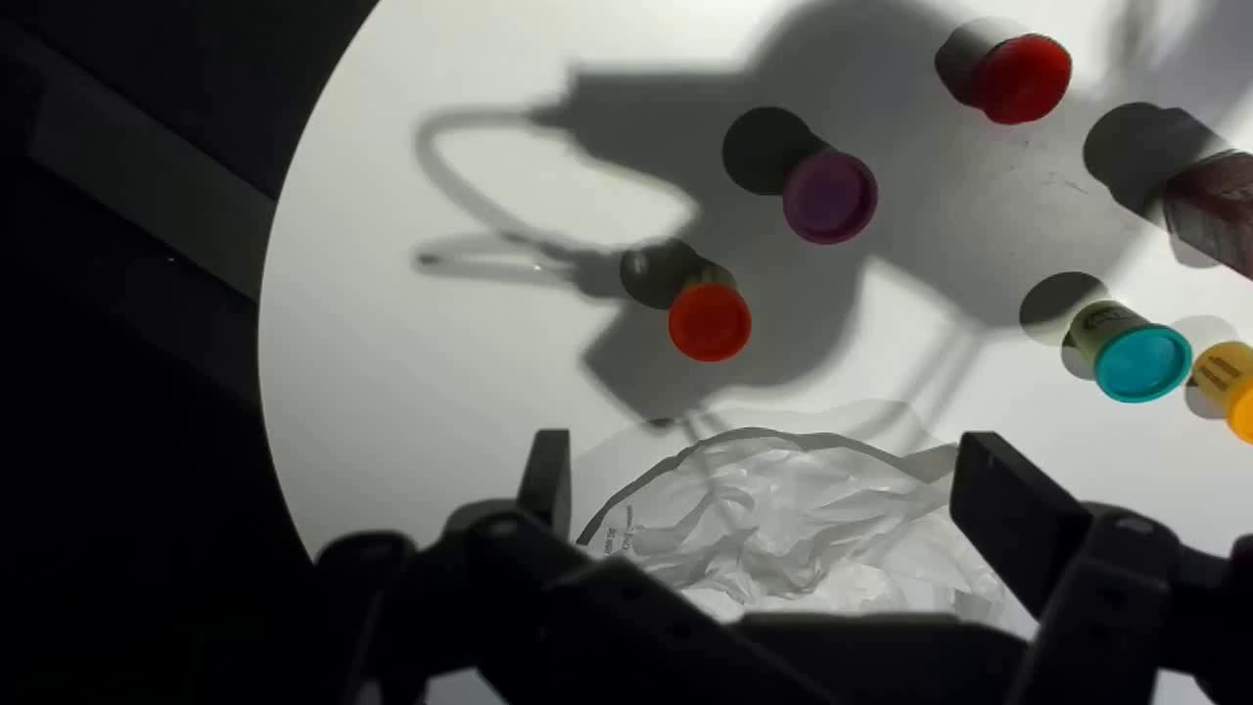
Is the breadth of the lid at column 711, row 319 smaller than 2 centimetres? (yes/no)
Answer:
no
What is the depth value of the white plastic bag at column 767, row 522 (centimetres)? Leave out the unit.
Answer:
55.5
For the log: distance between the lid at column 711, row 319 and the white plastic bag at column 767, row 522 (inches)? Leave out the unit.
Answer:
7.6
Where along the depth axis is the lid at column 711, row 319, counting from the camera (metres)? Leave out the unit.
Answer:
0.449
